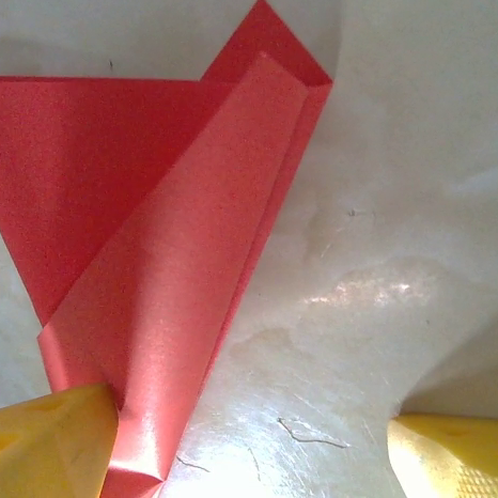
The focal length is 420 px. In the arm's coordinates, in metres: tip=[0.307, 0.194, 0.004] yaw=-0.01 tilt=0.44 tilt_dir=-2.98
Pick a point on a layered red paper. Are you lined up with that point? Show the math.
Layered red paper: at (135, 192)
Spot straight below the gripper: (290, 397)
Gap right in the image: about -0.028 m
Gap up in the image: about 0.047 m
Image right, in the arm's axes = (cos(yaw), sin(yaw)) = (cos(-0.01), sin(-0.01)) = (1.000, -0.010)
Image up, in the arm's axes = (-sin(yaw), cos(yaw)) = (0.010, 1.000)
Move = gap right * image right + gap up * image up = -0.028 * (1.000, -0.010) + 0.047 * (0.010, 1.000) = (-0.028, 0.047) m
Goal = tip + move = (0.307, 0.194) + (-0.028, 0.047) = (0.279, 0.241) m
Distance to move = sqrt((-0.028)^2 + 0.047^2) = 0.055 m
Lined up (within 0.02 m)? 0.055 >= 0.02, so no
